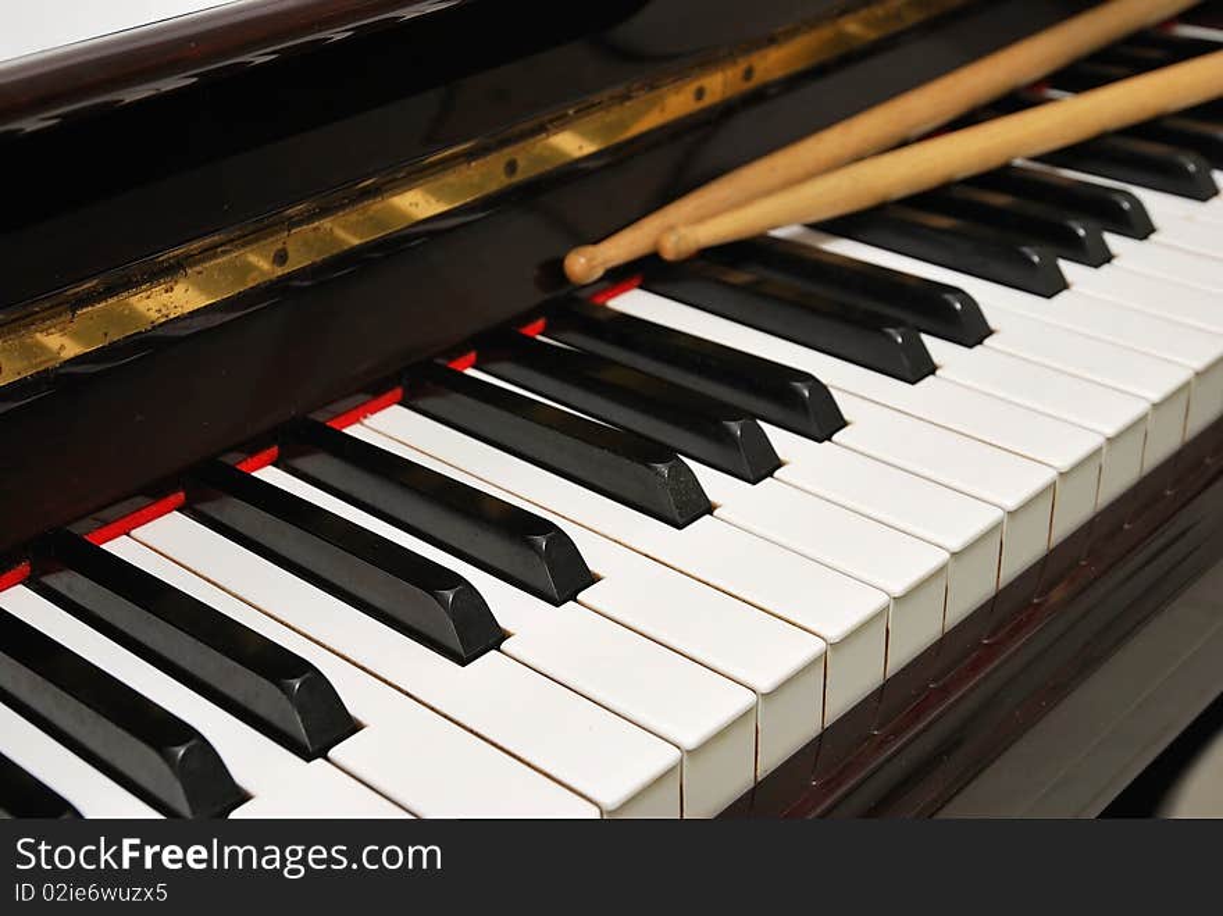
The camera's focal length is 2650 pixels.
I want to know how far the white piano key located at (446, 684) is from the camera. (Unit: centimetres) Number only. -> 54.1
I want to know how far the black piano key located at (198, 647) is from the camera. (Unit: centimetres) Number only. -> 54.4
I want to know how far the spot at pixel (46, 441) is from the camera. (Unit: centimetres) Number only. -> 57.2
I want to know how far the spot at pixel (644, 540) is from the camera. (Unit: centimetres) Number only. -> 58.6
